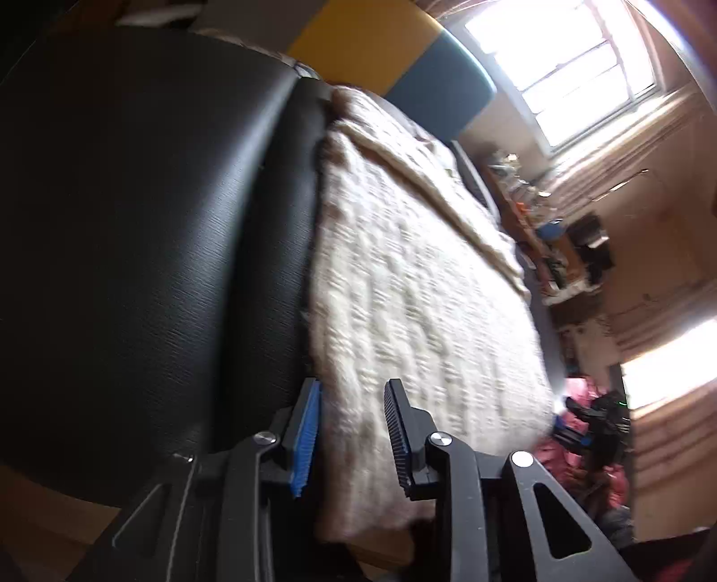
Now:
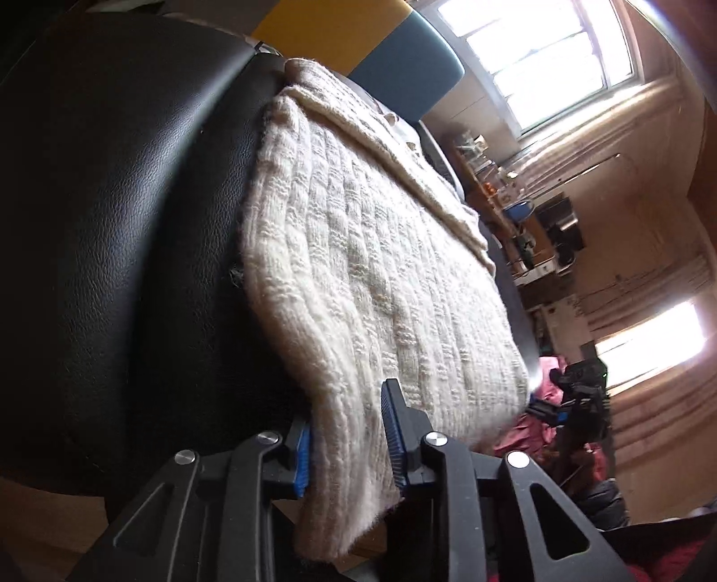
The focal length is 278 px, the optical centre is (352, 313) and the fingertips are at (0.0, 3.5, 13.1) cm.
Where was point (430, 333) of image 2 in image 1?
[470, 366]
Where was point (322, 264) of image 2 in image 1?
[382, 309]
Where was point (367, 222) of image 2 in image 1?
[420, 264]
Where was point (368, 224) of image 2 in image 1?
[420, 266]
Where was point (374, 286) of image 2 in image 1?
[426, 326]
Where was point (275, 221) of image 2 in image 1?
[342, 272]
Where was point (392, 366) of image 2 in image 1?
[440, 399]
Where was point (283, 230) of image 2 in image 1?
[348, 280]
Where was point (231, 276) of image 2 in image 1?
[304, 322]
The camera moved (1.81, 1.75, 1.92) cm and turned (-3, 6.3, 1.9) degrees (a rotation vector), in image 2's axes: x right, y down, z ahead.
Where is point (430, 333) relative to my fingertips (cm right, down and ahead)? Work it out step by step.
Match in image 1: (470, 366)
Lens distortion: too large to triangulate
Depth ≈ 20.3 cm
Right of the camera ≈ 5.9 cm
Down from the camera ≈ 1.5 cm
From the fingertips = (right, down, depth) - fingertips = (5.9, 1.5, 20.3) - (0.0, 3.5, 13.1) = (5.9, -2.0, 7.2) cm
Would the fingertips close on that exact spot? no
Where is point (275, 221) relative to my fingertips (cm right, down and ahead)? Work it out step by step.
Match in image 1: (342, 272)
Lens distortion: too large to triangulate
Depth ≈ 13.6 cm
Right of the camera ≈ -4.0 cm
Down from the camera ≈ -4.8 cm
From the fingertips = (right, down, depth) - fingertips = (-4.0, -4.8, 13.6) - (0.0, 3.5, 13.1) = (-4.0, -8.3, 0.5) cm
Would the fingertips close on that exact spot? no
